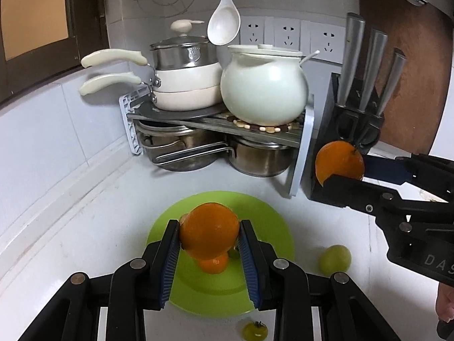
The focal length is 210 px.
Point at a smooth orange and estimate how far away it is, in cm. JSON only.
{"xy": [209, 230], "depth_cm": 10.3}
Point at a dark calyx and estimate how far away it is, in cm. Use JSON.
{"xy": [258, 324], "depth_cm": 18.3}
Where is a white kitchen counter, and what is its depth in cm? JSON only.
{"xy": [94, 230], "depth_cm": 32.7}
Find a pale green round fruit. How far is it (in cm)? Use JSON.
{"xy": [334, 258], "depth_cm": 22.3}
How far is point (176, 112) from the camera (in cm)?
39.0
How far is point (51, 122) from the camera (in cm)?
30.1
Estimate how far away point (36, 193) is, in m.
0.300
